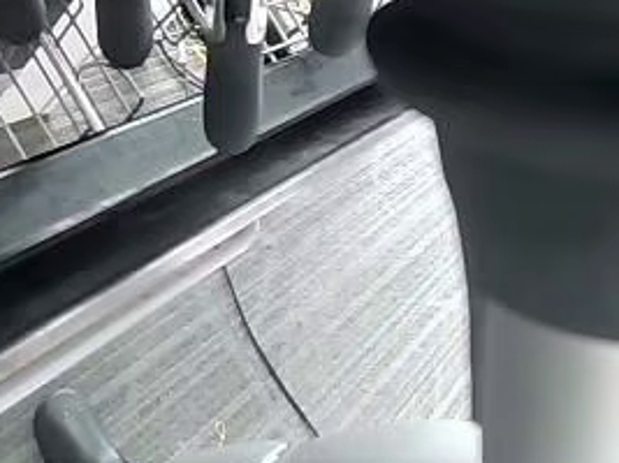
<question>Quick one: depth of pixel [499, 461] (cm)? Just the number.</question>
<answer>9.1</answer>
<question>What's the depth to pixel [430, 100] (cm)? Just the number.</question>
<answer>6.2</answer>
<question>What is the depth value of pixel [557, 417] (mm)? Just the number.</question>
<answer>81</answer>
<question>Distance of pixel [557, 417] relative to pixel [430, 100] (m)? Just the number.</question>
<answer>0.039</answer>
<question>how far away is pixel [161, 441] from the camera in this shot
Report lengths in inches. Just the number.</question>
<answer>31.1</answer>
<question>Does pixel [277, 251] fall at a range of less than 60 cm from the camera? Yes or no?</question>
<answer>No</answer>
